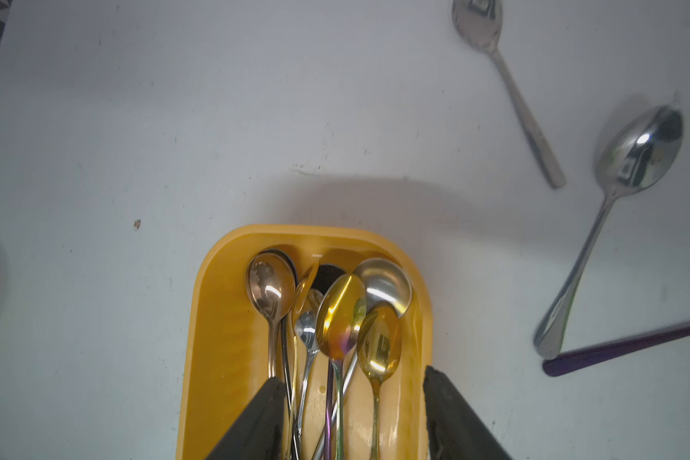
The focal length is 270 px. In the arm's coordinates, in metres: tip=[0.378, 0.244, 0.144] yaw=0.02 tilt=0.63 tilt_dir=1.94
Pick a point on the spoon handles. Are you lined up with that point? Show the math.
Spoon handles: at (338, 396)
Going straight down, the gripper lands at: (372, 323)
Error right in the picture ≈ -0.030 m
Error up in the picture ≈ -0.059 m
Picture right, in the arm's axes = (cos(yaw), sin(yaw)) = (cos(0.02), sin(0.02)) = (1.000, 0.020)
Picture up, in the arm's axes = (-sin(yaw), cos(yaw)) = (-0.020, 1.000)
Move = error right * picture right + error up * picture up = -0.030 * (1.000, 0.020) + (-0.059) * (-0.020, 1.000) = (-0.029, -0.060) m
New position = tip + move = (0.378, 0.244) + (-0.029, -0.060) = (0.349, 0.184) m
Length of the move = sqrt((-0.029)^2 + (-0.060)^2) = 0.067 m
Lined up (within 0.02 m)? 0.067 >= 0.02, so no
